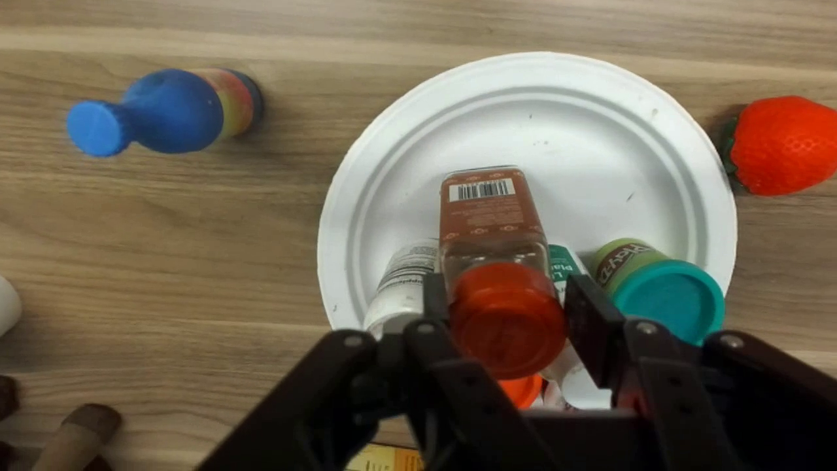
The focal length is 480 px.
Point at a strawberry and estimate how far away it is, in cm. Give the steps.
Position in the image: (777, 146)
Edge pixels: (777, 97), (777, 194)
Apparent size = 194 - 97 = 97 px
Physical size ≈ 4.4 cm
Distance = focal length * physical size / apparent size = 480 * 4.4 / 97 = 21.8 cm
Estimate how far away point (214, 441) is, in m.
0.330
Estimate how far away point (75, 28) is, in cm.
23.9
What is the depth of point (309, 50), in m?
0.239
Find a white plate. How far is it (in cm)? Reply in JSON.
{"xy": [550, 113], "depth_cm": 23.9}
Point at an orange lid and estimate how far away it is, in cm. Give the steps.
Position in the image: (507, 313)
Edge pixels: (497, 263), (516, 377)
Apparent size = sqrt((516 - 497)^2 + (377 - 263)^2) = 116 px
Physical size ≈ 4.0 cm
Distance = focal length * physical size / apparent size = 480 * 4.0 / 116 = 16.6 cm
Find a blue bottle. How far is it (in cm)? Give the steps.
Position in the image: (184, 108)
Edge pixels: (162, 70), (166, 152)
Apparent size = sqrt((166 - 162)^2 + (152 - 70)^2) = 82 px
Physical size ≈ 3.2 cm
Distance = focal length * physical size / apparent size = 480 * 3.2 / 82 = 18.7 cm
